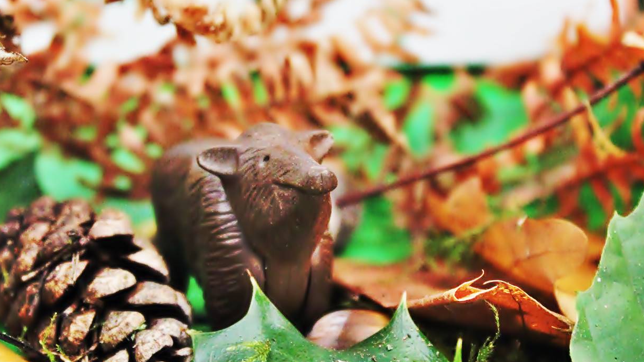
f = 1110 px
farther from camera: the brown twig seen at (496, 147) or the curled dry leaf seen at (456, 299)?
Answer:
brown twig
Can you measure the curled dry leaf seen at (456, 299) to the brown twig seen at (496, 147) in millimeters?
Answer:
84
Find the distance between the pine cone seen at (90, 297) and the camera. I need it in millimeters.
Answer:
224
